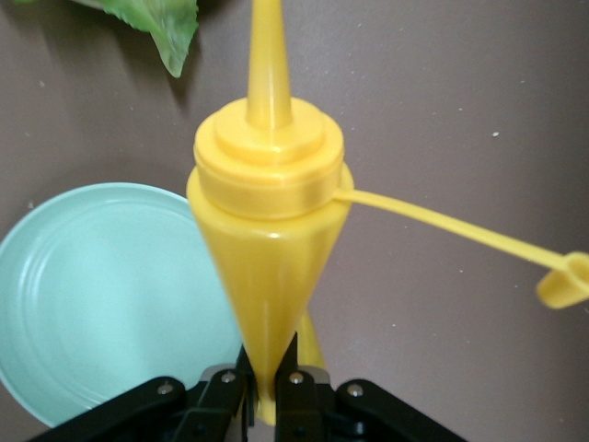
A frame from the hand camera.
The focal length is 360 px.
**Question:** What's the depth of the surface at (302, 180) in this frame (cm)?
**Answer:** The surface at (302, 180) sits about 8.7 centimetres away.

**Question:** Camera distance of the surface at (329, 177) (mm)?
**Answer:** It's 91 millimetres away.

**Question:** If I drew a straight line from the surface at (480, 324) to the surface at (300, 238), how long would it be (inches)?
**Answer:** approx 10.9 inches

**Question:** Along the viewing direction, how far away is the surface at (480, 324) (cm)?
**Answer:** The depth is 30.5 centimetres.

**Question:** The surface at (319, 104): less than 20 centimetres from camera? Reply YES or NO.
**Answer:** NO

